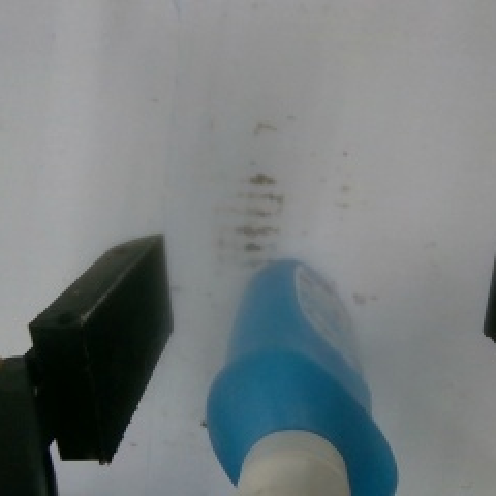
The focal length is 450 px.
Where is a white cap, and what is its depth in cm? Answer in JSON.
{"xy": [292, 463], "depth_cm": 12.1}
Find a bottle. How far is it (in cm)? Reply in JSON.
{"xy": [296, 437], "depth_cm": 13.0}
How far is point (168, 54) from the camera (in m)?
0.281
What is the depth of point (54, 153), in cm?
29.4
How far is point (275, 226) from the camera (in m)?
0.297
